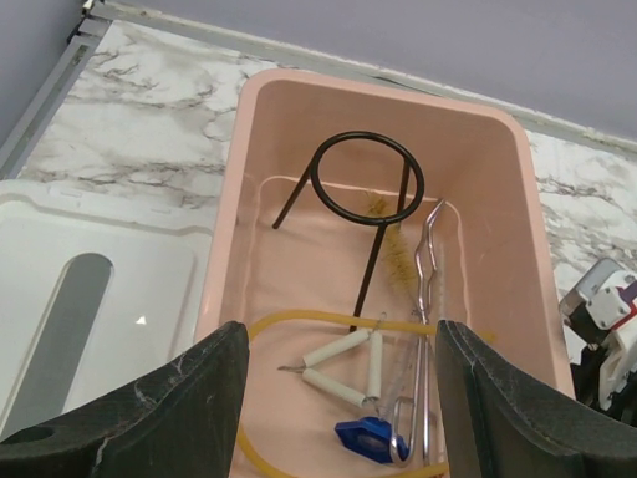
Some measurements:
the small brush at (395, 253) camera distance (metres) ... 0.454
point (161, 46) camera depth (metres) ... 0.603
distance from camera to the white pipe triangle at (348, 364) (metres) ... 0.430
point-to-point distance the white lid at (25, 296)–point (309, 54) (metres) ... 0.397
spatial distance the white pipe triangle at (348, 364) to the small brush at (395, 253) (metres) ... 0.100
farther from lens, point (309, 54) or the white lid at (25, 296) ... point (309, 54)
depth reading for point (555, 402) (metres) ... 0.085
